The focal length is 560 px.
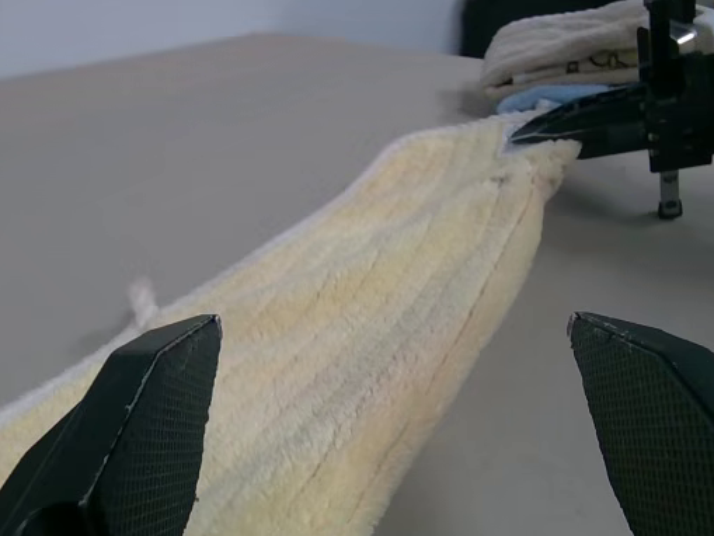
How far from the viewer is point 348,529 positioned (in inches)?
5.23

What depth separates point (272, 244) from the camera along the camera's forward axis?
10.75 inches

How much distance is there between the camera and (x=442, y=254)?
23.2 cm

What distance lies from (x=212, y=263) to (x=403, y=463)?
0.482 feet

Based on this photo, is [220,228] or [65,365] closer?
[65,365]

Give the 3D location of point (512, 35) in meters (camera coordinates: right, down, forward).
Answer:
(0.143, -0.214, 0.515)

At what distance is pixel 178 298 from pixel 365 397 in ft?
0.35

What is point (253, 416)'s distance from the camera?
0.546 feet

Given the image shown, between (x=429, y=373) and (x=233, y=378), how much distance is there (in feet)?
0.21

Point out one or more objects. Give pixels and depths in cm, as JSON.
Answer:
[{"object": "strip", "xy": [359, 368], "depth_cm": 18.0}]

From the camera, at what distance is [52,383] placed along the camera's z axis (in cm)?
18.7

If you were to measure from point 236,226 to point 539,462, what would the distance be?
7.67 inches

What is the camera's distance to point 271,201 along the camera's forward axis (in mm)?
325

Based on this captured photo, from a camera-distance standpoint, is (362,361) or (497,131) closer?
(362,361)

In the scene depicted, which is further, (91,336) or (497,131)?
(497,131)

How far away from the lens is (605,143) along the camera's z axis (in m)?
0.29

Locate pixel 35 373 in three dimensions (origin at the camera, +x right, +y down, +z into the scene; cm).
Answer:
(-11.5, 3.8, 19.3)

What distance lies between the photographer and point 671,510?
0.235 feet
